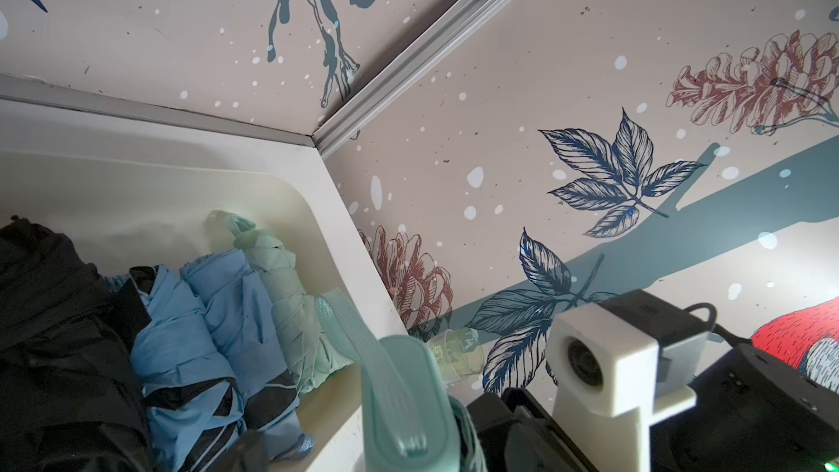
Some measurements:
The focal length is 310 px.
**On which side should I place a label so it sits over the pale green umbrella at [285, 300], left or right?**
left

**Would a left-to-right scan of this photo reach the pale green umbrella at [285, 300] before the black umbrella at [34, 353]?**
no

**If this photo were rotated 180 degrees, which side of the black umbrella at [34, 353] would the blue umbrella at [197, 339] be on: right or left?**
left

**In a depth map from this camera where larger values mean farther, would the pale green umbrella at [285, 300] have a smaller value than the black umbrella at [34, 353]?**
no

**Quick one, camera's view: which side of the blue umbrella at [197, 339] is farther from the gripper, right or left?**
left

